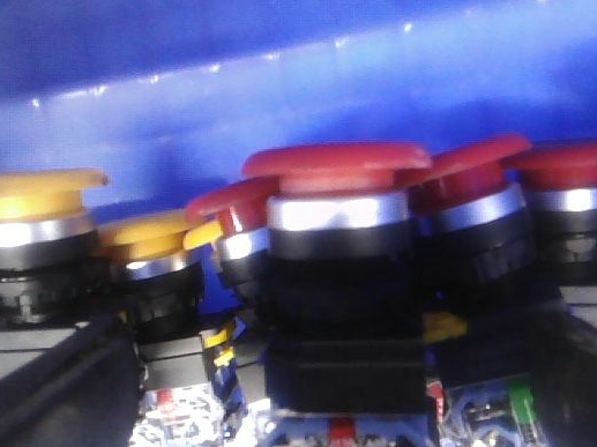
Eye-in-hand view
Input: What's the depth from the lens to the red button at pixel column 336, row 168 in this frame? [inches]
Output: It's 4.3 inches away.
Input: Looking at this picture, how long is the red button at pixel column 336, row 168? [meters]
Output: 0.038 meters.
